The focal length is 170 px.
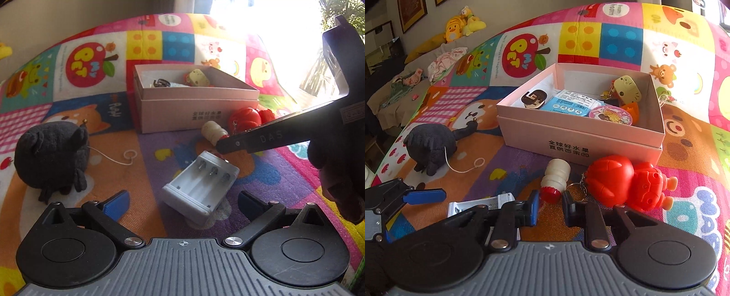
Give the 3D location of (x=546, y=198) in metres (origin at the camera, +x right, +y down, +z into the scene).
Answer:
(-0.003, 0.044, 0.163)

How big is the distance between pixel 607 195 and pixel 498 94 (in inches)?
14.45

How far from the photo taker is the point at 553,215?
165 mm

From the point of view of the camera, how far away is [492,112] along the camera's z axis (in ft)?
1.09

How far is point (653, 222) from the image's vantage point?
0.214 feet

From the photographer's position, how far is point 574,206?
0.319 feet

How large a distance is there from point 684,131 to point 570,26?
345 millimetres

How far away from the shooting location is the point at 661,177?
0.12 metres

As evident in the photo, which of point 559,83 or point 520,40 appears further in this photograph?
point 520,40

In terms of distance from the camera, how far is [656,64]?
11.38 inches

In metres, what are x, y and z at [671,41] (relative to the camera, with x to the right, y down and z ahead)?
(0.277, -0.258, 0.249)

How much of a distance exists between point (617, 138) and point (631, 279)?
0.14 m

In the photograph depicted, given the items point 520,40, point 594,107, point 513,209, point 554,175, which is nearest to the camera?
point 513,209

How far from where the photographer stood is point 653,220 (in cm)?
6.7

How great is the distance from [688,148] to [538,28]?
43.9cm

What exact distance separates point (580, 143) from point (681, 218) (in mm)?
144

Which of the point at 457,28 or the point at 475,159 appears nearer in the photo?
the point at 475,159

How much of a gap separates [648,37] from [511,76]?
36.7 cm

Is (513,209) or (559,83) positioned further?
(559,83)

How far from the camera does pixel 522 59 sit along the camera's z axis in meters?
0.40

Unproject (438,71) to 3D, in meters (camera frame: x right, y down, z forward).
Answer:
(-0.778, -0.575, 0.906)

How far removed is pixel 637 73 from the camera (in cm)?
26.1

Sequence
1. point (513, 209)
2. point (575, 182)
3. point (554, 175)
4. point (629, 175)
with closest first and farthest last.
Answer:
point (513, 209) < point (629, 175) < point (554, 175) < point (575, 182)
